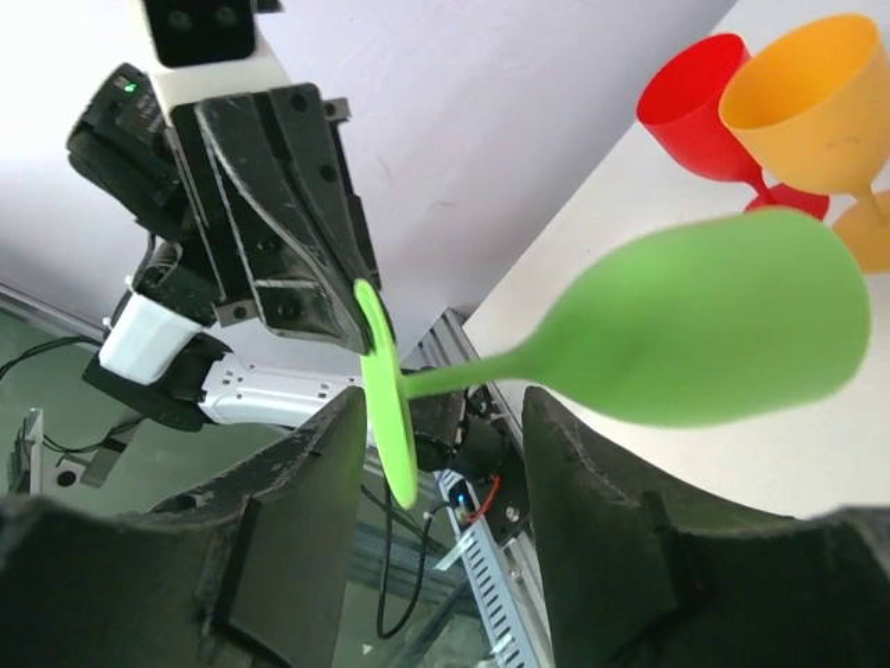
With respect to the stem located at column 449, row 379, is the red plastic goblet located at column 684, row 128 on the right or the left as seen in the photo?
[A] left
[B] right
B
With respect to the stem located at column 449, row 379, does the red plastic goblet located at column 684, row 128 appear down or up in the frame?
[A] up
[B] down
A
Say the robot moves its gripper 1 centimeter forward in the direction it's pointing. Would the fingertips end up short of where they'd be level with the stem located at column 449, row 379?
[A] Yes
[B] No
A
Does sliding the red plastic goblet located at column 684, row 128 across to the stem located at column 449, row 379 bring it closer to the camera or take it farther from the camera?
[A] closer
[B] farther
A
